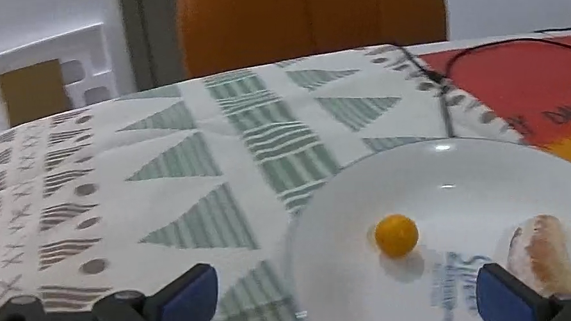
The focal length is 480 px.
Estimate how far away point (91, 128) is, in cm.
42.7
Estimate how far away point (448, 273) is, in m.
0.266
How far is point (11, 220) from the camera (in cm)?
30.9
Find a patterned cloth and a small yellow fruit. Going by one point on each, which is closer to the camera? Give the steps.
Patterned cloth: at (71, 208), depth ~ 32.0 cm
Small yellow fruit: at (394, 234), depth ~ 27.0 cm
Comparison: 27.0 < 32.0
Closer to the camera: small yellow fruit
